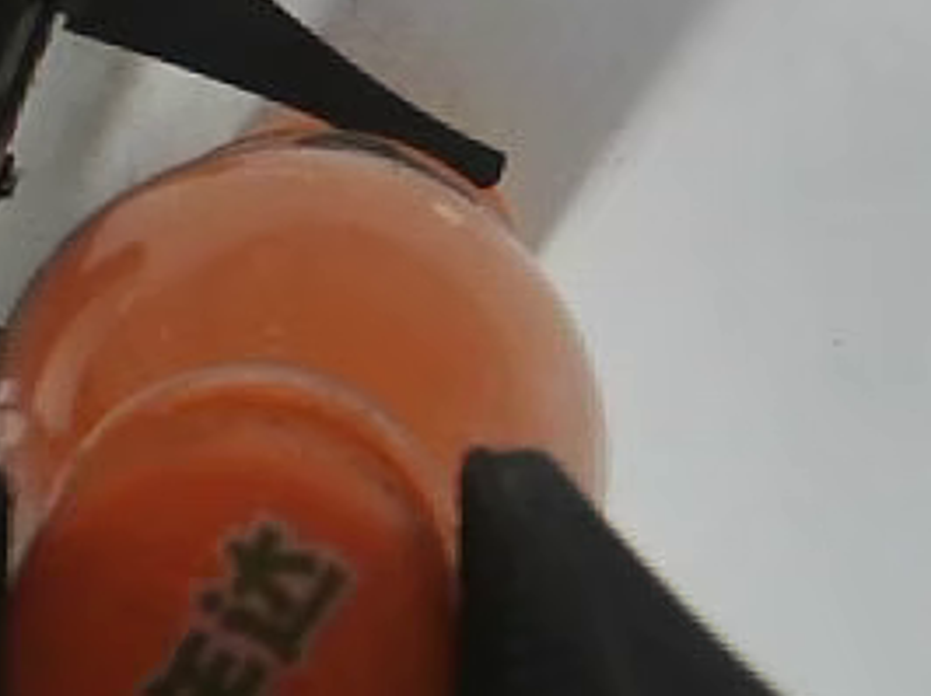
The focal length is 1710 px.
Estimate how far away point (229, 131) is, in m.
0.344
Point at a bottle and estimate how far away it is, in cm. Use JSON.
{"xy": [250, 375], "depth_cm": 11.6}
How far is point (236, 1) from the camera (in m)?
0.244
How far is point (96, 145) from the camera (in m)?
0.347
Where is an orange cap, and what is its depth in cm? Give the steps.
Location: (232, 592)
Edges: (8, 634), (453, 634)
Span in the image = 453 - 8 = 445 px
Physical span ≈ 2.8 cm
Distance = focal length · physical span / span in the image = 1710 · 2.8 / 445 = 10.8 cm
